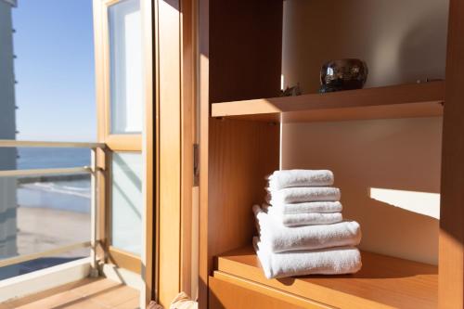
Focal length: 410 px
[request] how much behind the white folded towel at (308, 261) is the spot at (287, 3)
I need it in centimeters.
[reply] Looks like 53 cm.
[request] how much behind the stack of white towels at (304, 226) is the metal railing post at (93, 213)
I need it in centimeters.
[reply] Looks like 240 cm.
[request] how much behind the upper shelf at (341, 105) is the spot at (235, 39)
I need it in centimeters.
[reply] Looks like 36 cm.
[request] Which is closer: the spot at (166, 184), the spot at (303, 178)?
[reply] the spot at (303, 178)
